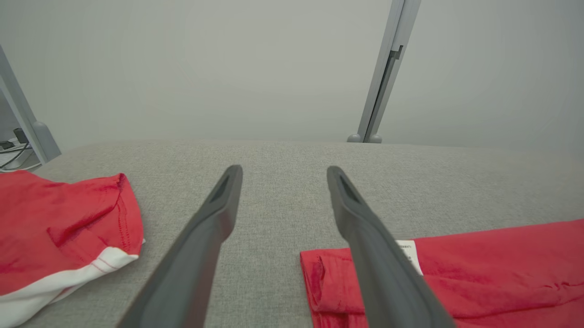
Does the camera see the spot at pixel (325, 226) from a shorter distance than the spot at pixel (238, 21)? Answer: yes
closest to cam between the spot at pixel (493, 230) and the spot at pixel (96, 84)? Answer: the spot at pixel (493, 230)
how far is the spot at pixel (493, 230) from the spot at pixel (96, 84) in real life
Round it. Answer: 0.87 m
